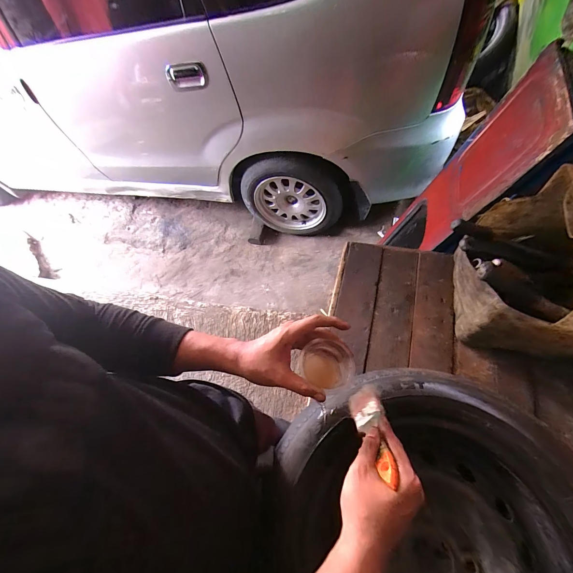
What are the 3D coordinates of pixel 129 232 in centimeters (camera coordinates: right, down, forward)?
(-101.9, -35.2, 189.0)

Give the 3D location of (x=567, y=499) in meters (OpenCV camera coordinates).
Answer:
(0.398, 0.301, 0.413)

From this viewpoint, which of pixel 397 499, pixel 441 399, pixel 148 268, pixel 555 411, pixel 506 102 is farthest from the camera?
pixel 148 268

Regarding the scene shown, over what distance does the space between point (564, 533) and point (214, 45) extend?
1.50m

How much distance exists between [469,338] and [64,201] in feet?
8.36

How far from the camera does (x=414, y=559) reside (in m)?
0.45

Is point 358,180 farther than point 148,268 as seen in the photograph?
No

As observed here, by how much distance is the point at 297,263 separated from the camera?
1.69 meters

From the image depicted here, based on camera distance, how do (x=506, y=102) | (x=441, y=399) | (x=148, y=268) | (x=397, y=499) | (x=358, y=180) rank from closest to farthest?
(x=397, y=499) < (x=441, y=399) < (x=506, y=102) < (x=358, y=180) < (x=148, y=268)

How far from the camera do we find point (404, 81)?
3.370 feet

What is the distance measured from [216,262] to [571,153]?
155.9 cm

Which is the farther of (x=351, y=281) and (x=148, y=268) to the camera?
(x=148, y=268)

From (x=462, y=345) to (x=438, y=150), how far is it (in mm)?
909

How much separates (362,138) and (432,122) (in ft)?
0.86

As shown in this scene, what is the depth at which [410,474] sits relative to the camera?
1.058 ft

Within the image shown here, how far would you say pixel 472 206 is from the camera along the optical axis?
0.77m

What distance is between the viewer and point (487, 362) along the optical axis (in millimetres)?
666

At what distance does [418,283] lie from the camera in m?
0.77

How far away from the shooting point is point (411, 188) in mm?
1396

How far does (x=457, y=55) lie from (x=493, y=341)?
92.0 cm

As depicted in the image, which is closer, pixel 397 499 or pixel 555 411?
pixel 397 499

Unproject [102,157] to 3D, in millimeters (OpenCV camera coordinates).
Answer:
(-1018, -716, 1614)

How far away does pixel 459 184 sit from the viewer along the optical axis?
2.990ft
